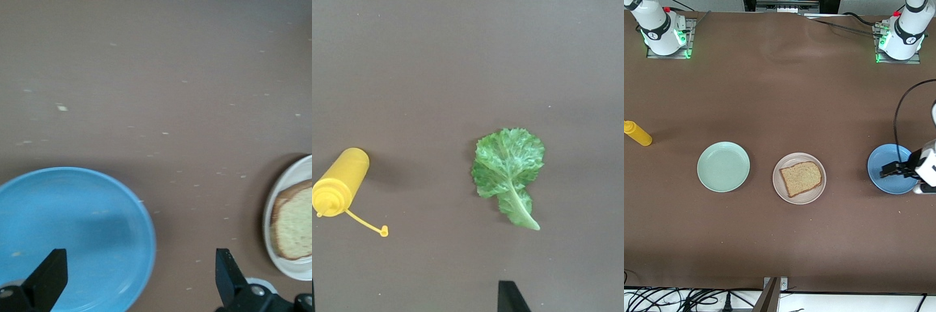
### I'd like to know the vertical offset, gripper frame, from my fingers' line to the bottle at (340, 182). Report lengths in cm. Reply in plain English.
That's 2.5 cm up, gripper frame.

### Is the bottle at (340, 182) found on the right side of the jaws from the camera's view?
No

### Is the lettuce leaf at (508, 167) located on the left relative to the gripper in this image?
No

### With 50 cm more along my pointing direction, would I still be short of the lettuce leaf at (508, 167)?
No

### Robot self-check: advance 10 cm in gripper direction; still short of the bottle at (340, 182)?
Yes

